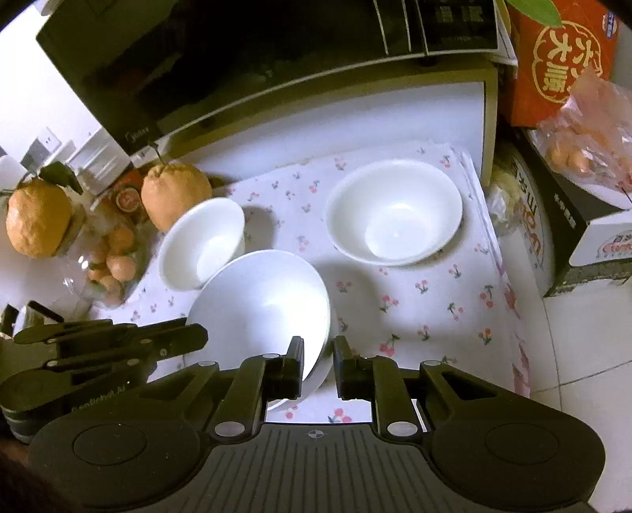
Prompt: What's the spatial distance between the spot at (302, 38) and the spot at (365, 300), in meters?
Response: 0.232m.

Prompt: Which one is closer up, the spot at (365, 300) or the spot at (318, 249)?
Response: The spot at (365, 300).

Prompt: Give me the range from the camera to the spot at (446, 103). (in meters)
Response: 0.278m.

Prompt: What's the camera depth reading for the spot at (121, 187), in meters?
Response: 0.337m.

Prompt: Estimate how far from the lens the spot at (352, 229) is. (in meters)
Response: 0.263m.

